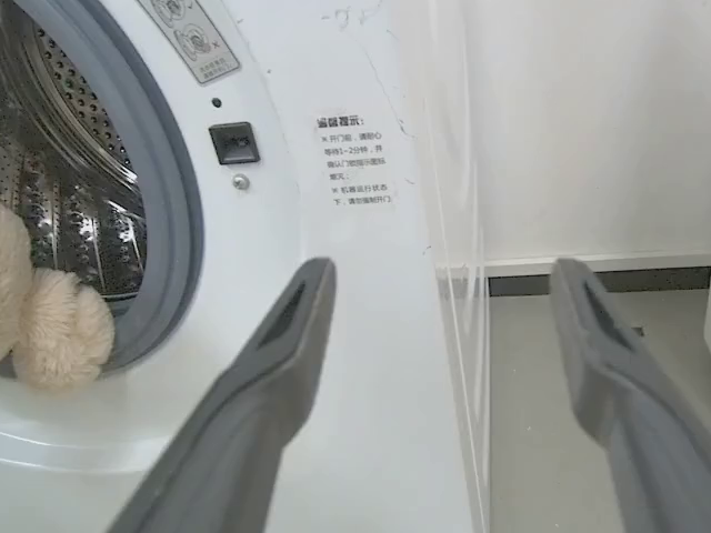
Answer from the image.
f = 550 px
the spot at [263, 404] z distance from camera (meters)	0.08
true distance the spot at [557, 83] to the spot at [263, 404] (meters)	0.75
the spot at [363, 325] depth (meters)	0.33
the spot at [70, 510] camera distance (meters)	0.51
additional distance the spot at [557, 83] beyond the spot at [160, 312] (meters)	0.33
